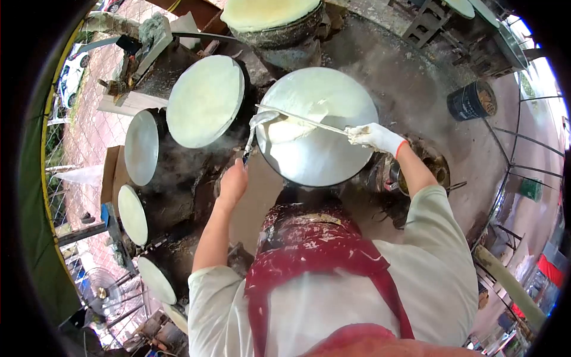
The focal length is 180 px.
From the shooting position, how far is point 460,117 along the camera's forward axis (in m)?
0.959

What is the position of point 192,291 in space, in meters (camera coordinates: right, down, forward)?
(-0.208, 0.201, 0.277)

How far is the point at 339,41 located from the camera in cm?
113.0

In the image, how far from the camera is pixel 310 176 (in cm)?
58.5

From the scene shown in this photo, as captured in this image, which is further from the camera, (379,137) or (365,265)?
(379,137)

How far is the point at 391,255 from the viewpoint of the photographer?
0.856ft

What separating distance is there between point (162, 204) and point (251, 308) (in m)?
1.027

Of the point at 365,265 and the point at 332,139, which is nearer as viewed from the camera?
the point at 365,265

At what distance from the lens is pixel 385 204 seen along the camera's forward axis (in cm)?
69.1

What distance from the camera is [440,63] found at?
102.7 centimetres

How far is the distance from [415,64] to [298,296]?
1.860 meters

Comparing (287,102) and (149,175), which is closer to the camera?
(287,102)

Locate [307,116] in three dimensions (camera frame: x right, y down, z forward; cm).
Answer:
(3.0, -22.7, 53.1)

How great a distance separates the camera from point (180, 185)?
1.008 metres

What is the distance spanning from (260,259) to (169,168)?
0.911 metres

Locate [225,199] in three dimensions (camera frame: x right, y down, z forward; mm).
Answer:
(-175, 22, 418)

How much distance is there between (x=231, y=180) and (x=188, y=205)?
957 millimetres

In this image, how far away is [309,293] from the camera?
219 mm

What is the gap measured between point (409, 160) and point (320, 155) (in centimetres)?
27.1

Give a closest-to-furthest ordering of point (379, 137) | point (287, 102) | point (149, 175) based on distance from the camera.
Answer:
point (379, 137), point (287, 102), point (149, 175)

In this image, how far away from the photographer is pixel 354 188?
1283 mm

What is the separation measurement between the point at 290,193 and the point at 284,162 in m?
0.731

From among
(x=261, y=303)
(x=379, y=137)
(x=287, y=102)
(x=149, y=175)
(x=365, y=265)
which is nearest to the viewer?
(x=261, y=303)
